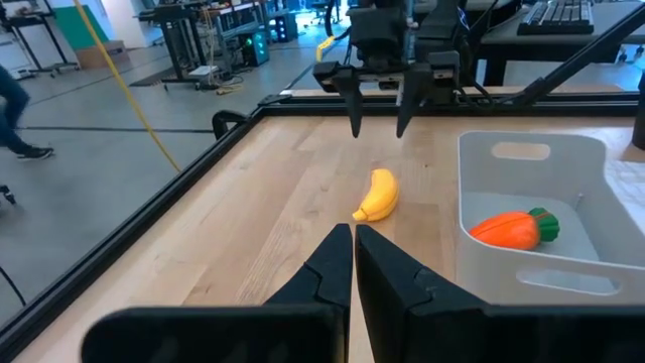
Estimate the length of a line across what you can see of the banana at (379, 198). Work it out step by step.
Physical span ≈ 3.4 cm
Edges: (368, 193), (394, 205)
Span in pixels = √((394 − 368)² + (205 − 193)²) = 29 px
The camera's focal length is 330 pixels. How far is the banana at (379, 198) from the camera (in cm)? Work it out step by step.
Distance = focal length × physical span ÷ span in pixels = 330 × 3.4 ÷ 29 = 38.7 cm
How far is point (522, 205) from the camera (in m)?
0.368
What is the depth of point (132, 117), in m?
3.257
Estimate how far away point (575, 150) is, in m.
0.337
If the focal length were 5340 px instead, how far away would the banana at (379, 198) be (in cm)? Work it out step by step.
Distance = focal length × physical span ÷ span in pixels = 5340 × 3.4 ÷ 29 = 626.1 cm
